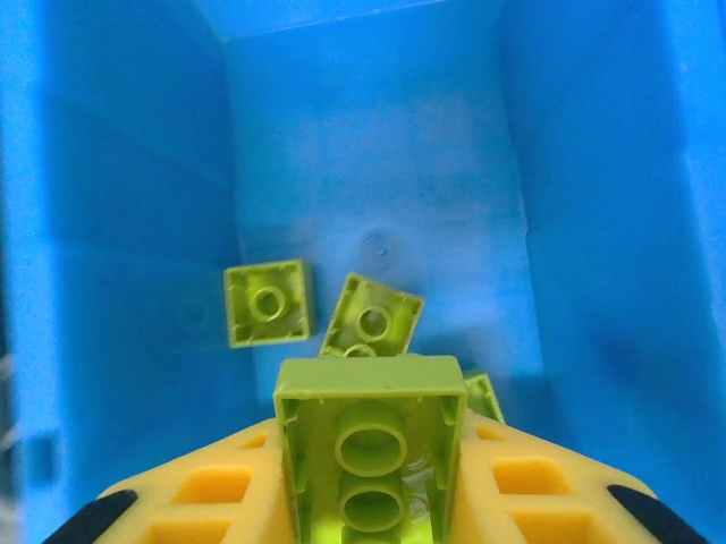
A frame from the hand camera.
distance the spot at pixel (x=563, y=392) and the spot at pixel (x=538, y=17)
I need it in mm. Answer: Straight line: 130 mm.
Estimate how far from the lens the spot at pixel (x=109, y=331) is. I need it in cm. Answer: Roughly 11.0 cm from the viewpoint.
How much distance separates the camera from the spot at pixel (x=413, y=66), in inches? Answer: Looks like 7.8 in.
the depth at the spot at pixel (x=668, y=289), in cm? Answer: 9.2 cm from the camera.
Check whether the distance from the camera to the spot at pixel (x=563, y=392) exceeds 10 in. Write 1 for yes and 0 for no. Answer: 0
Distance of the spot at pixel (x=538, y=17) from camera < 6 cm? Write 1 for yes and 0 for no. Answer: 0
